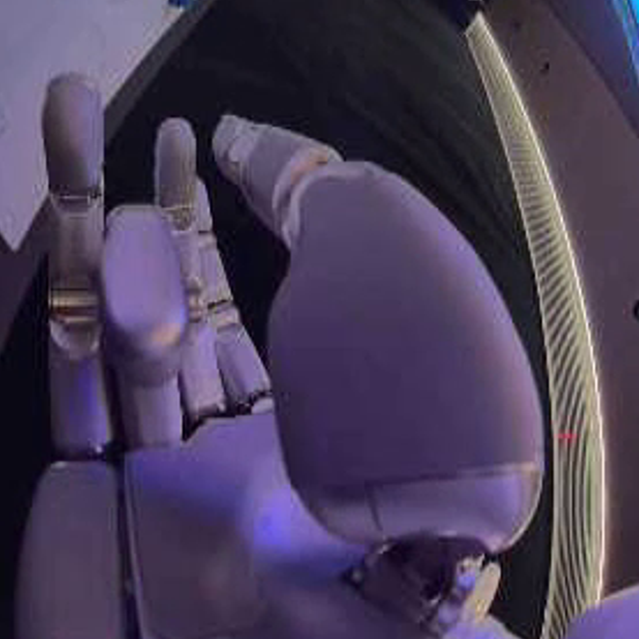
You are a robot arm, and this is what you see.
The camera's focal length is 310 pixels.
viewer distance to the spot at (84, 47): 120 millimetres
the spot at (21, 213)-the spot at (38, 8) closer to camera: The spot at (38, 8)
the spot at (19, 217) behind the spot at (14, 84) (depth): 52 millimetres
